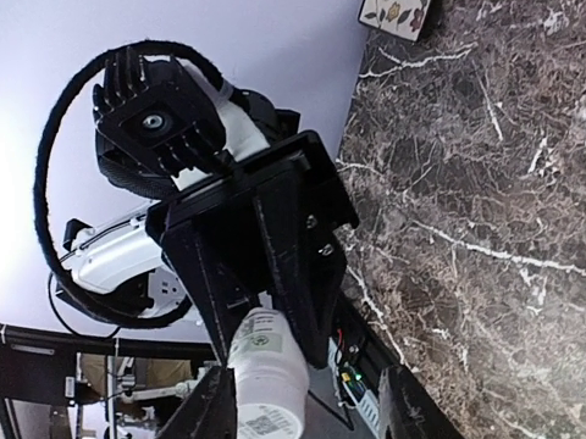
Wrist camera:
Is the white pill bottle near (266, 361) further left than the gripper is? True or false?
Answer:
true
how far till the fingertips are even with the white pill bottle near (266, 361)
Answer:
Looks like 0.027 meters.
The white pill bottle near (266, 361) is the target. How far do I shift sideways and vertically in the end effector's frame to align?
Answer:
Move 0.013 meters to the left and 0.024 meters down.
